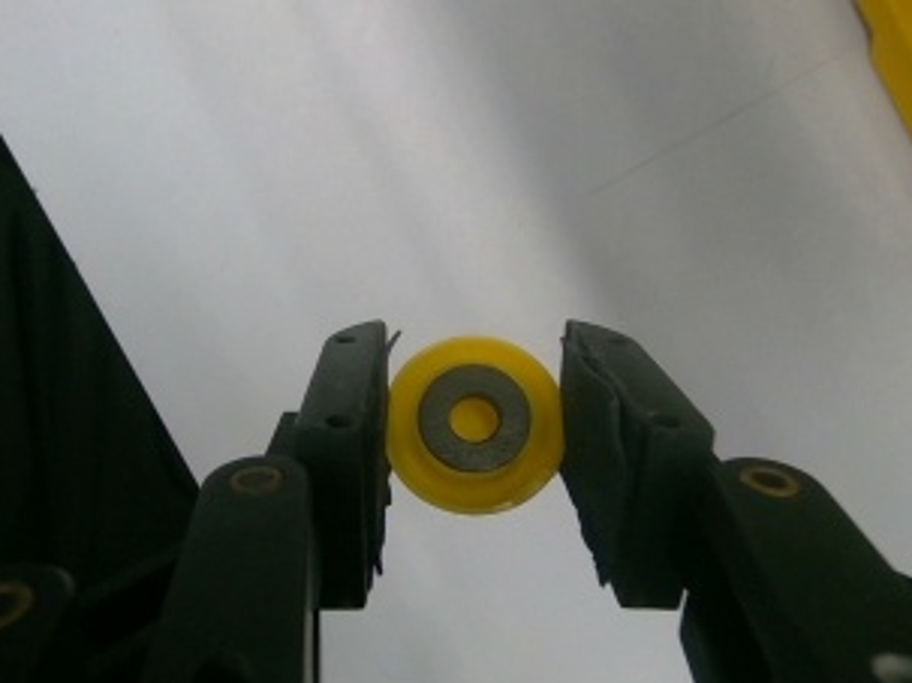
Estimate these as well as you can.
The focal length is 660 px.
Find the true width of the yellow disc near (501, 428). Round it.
2 centimetres.
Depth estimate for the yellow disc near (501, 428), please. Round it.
9 centimetres.
